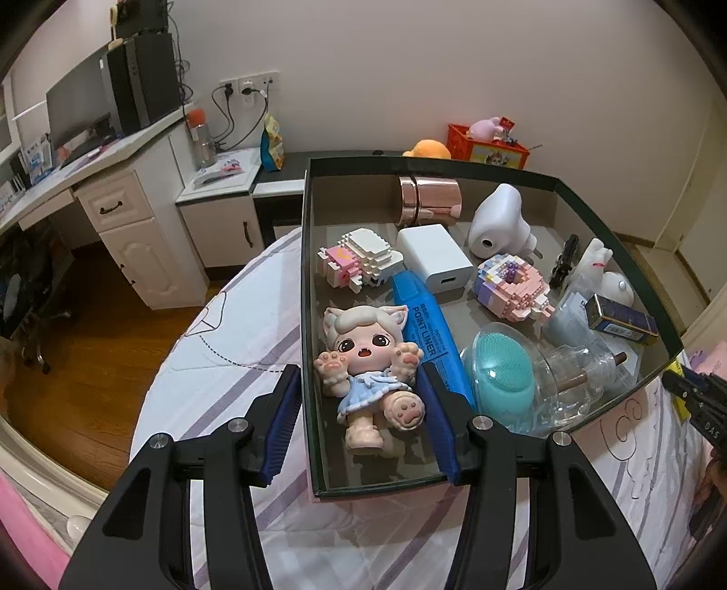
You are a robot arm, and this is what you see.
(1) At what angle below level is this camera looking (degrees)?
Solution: 49°.
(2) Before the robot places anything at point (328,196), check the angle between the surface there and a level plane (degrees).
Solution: 72°.
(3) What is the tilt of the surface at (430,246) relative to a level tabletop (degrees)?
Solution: 3°.
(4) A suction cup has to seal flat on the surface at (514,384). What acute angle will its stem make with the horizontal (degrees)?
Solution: 82°.
